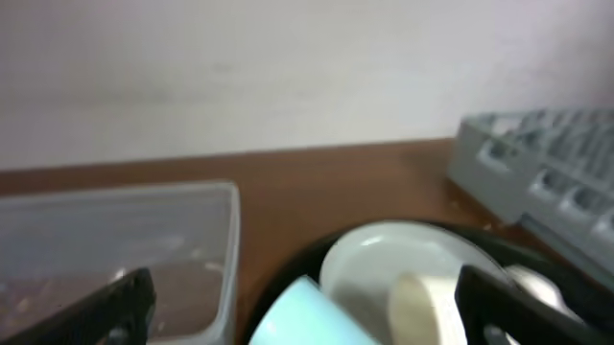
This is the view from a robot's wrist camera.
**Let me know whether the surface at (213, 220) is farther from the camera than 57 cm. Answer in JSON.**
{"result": false}

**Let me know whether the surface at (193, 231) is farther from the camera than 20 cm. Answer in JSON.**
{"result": true}

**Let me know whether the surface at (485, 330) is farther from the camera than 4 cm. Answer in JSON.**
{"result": true}

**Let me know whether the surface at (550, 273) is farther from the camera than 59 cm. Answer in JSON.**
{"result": false}

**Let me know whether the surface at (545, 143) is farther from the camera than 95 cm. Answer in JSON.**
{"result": false}

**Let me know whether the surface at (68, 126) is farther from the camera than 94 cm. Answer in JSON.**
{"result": false}

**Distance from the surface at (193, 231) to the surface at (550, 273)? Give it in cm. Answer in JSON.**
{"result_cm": 39.2}

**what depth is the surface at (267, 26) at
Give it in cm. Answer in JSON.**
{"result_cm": 53.3}

